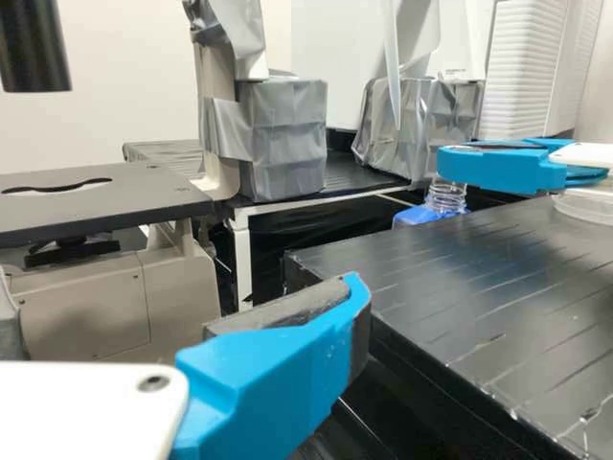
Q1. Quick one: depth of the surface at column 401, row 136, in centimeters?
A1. 48.8

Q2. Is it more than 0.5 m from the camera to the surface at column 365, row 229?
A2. Yes

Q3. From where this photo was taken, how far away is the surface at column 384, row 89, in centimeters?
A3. 51.8

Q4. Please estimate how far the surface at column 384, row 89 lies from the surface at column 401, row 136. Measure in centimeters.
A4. 7.2

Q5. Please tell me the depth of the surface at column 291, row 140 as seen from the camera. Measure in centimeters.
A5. 40.1

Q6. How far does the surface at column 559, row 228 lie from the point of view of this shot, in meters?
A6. 0.346

